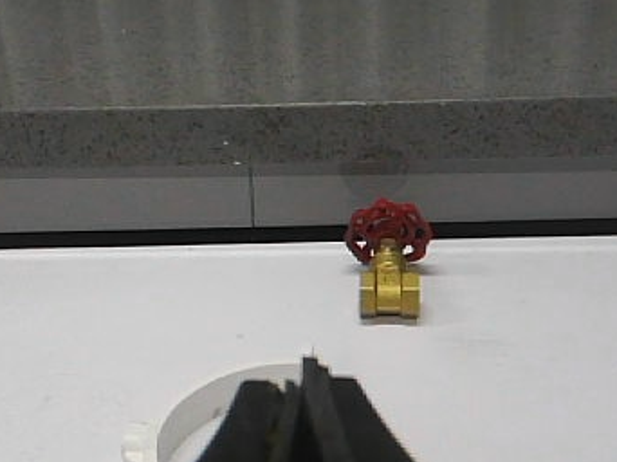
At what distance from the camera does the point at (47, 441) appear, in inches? 16.0in.
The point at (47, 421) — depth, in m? 0.418m.
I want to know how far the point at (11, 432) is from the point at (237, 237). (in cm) 21.9cm.
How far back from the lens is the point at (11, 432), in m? 0.411m.
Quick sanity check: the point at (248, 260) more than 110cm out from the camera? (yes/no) No.
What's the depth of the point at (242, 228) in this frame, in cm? 58.7cm.
